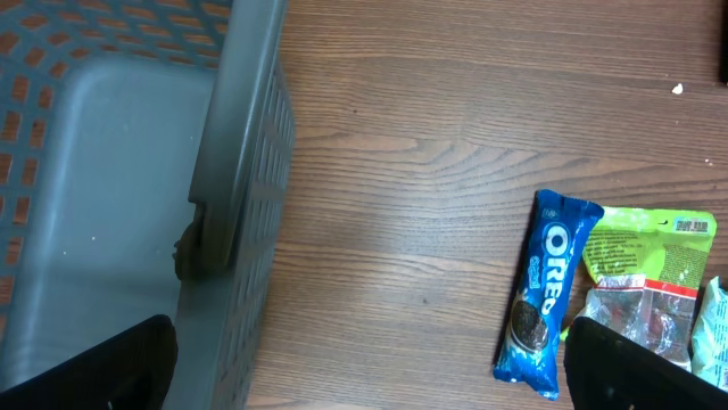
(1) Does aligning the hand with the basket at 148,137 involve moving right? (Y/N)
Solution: N
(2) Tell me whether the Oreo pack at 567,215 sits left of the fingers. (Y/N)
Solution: N
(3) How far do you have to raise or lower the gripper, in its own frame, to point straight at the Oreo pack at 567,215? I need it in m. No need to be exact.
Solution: down: 0.10
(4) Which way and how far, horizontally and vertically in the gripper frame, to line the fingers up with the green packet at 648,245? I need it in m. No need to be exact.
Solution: right: 0.28, then down: 0.12
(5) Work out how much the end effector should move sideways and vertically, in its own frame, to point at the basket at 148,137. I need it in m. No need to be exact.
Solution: left: 0.23, then down: 0.03
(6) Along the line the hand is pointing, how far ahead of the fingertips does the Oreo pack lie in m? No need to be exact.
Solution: 0.25
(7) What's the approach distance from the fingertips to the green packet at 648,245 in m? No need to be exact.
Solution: 0.24
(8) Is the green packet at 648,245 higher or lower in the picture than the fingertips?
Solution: higher
